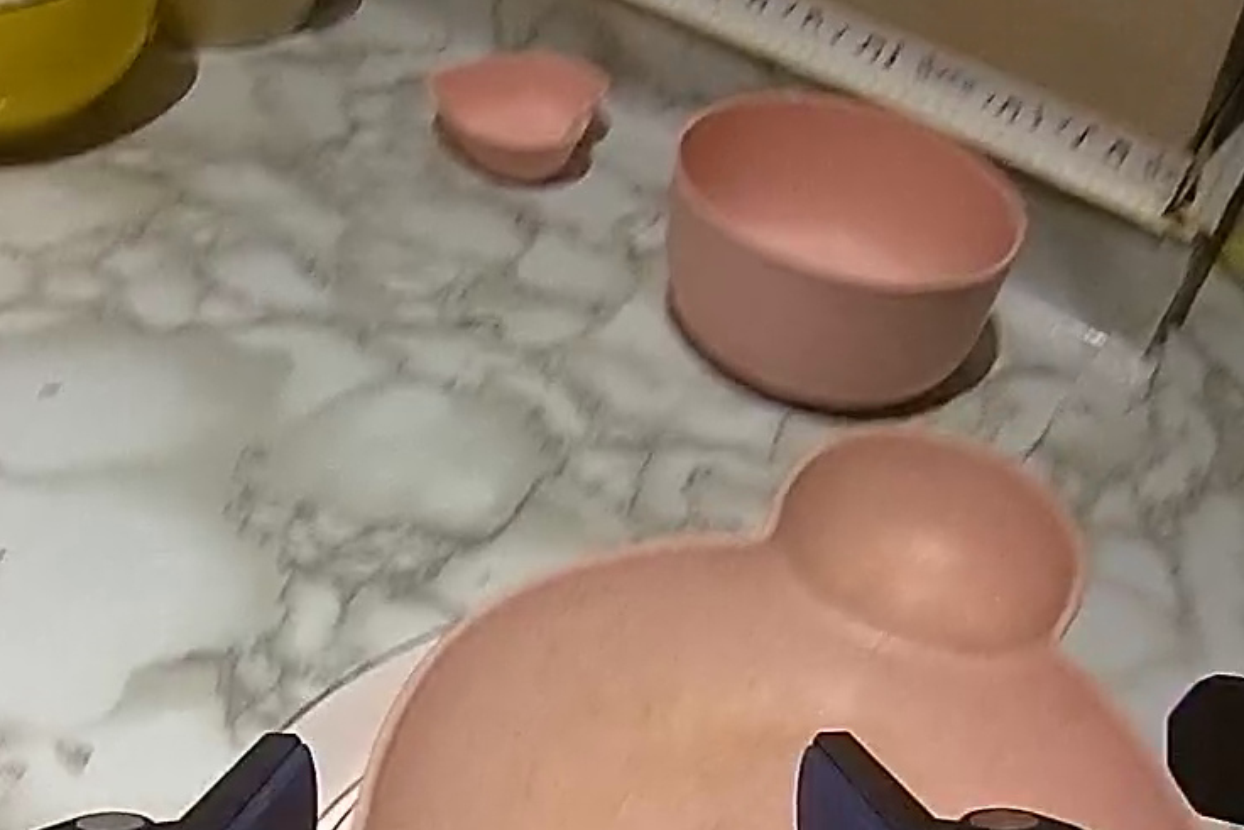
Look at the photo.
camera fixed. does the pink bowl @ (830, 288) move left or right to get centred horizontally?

left

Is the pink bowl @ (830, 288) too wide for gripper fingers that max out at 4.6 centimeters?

yes

